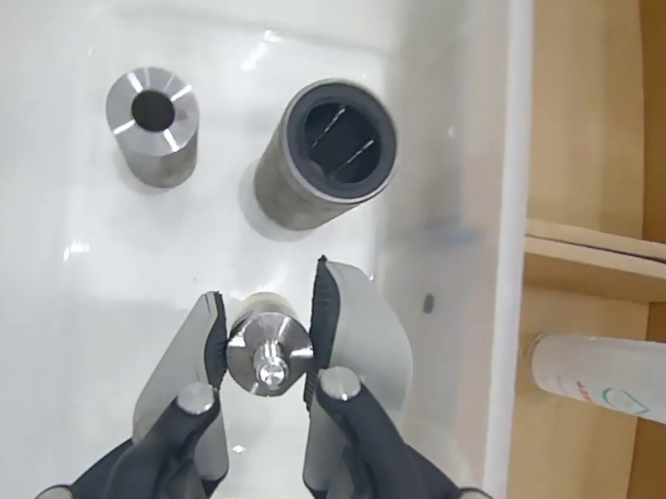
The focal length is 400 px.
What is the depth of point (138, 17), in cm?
21.0
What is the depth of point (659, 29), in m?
0.26
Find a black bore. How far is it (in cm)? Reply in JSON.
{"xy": [329, 149], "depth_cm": 18.6}
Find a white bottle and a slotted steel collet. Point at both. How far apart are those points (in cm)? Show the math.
White bottle: pixel (641, 379), depth ~ 18.3 cm
Slotted steel collet: pixel (154, 125), depth ~ 17.4 cm
Offset across the image ~ 26.3 cm
Depth offset = 18.3 - 17.4 = 0.9 cm
Total distance = sqrt(offset across the image**2 + depth offset**2) = sqrt(26.3**2 + 0.9**2) = 26.3 cm
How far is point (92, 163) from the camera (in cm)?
20.6
